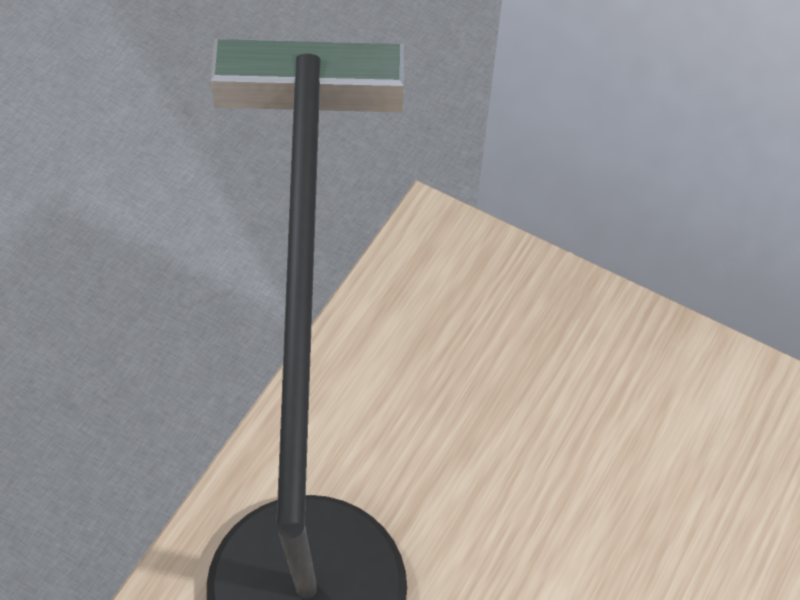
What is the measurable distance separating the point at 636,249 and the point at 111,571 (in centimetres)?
94.0

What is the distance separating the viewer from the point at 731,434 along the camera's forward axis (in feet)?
3.003

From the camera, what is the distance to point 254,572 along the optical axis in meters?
0.837

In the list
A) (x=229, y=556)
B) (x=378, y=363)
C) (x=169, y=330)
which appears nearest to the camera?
(x=229, y=556)

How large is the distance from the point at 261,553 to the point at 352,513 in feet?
0.187

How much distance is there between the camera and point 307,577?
752 millimetres

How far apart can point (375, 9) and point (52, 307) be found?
72.8 centimetres

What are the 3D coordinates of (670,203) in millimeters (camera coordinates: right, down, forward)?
(203, -73, 1119)

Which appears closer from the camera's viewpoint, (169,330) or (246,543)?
(246,543)

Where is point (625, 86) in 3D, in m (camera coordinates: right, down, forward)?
(0.159, -0.151, 1.050)

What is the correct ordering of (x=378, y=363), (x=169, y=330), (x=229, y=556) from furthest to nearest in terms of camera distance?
(x=169, y=330) > (x=378, y=363) > (x=229, y=556)

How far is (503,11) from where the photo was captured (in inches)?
41.62

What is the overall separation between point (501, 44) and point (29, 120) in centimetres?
131.9

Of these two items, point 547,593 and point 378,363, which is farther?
point 378,363

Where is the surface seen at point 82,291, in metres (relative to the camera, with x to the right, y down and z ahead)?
(-0.442, -0.012, 2.074)

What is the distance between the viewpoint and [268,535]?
0.850 meters

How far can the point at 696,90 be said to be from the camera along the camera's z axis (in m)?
1.017

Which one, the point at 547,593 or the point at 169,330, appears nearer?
the point at 547,593

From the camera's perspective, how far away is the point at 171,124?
88.33 inches

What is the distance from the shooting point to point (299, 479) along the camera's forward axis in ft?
2.067

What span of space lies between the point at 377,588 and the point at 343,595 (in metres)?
0.019

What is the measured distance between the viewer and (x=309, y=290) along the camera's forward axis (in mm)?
658

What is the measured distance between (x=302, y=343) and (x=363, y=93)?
5.10 inches
